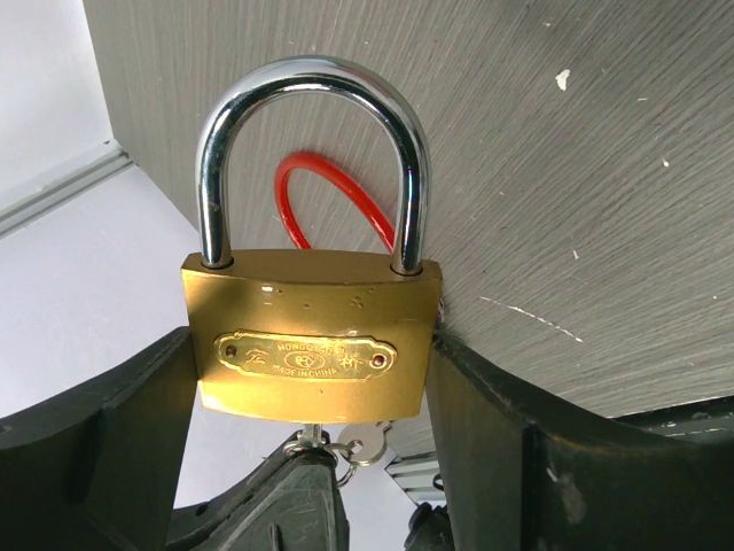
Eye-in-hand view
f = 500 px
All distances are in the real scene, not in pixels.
<question>What's the spatial distance between pixel [227, 357] and pixel [224, 44]?</question>
<answer>38.8 centimetres</answer>
<question>Please determine whether pixel [224, 44] is closer to the camera than pixel [227, 357]. Answer yes or no.</question>
<answer>no</answer>
<question>Tell me the distance from the camera to pixel [514, 271].</question>
<answer>35.8 centimetres</answer>
<question>Please identify which of pixel [391, 481] and pixel [485, 218] is nearest the camera.</question>
<answer>pixel [485, 218]</answer>
<question>Say the depth of pixel [510, 118].</question>
<answer>28.8 centimetres</answer>
<question>How far into the scene is pixel [256, 37], counting from the camera?</question>
<answer>39.6 centimetres</answer>
<question>Pixel [256, 37] to pixel [391, 481], how far?</question>
<answer>69.7 centimetres</answer>
